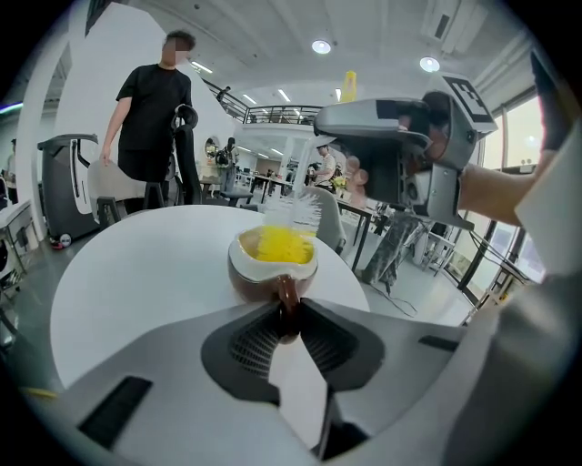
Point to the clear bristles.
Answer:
(296, 214)

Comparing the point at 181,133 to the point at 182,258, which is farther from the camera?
the point at 181,133

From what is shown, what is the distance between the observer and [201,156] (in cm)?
257.8

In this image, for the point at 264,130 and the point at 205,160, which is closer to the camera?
the point at 205,160

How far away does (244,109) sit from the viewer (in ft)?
13.990

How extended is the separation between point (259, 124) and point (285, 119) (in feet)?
3.079

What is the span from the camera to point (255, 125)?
417.5 centimetres

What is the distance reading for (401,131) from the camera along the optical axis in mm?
81

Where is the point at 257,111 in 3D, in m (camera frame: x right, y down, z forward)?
(-1.304, -4.726, 4.271)

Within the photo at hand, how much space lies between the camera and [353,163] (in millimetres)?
132

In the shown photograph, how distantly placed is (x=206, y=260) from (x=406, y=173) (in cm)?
30.7

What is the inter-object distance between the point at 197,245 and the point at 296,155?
5.004 metres

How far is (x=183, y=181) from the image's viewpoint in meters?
0.744

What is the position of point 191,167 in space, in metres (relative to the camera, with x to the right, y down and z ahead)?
(-0.608, -0.397, 0.683)

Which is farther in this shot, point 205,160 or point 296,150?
point 296,150

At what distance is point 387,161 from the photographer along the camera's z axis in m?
0.122

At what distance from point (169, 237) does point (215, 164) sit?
3460 mm

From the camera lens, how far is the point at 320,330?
0.249 ft
